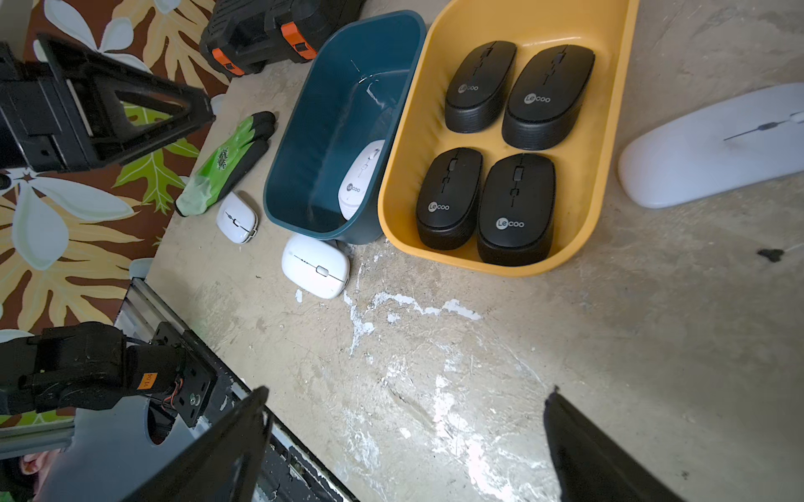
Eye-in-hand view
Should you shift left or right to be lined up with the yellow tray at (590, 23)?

right

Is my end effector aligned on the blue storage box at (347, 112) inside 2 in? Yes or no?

no

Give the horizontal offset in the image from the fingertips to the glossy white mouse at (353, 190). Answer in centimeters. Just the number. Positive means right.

-5

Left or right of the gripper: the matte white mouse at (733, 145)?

right

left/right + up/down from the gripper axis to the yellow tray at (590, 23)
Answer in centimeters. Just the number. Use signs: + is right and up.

[16, 14]

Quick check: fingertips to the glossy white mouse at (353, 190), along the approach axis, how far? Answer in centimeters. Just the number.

24

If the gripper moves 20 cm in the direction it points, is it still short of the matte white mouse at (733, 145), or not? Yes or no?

no

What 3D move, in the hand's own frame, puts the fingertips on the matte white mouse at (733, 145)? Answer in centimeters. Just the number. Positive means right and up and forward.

[21, 6, 13]

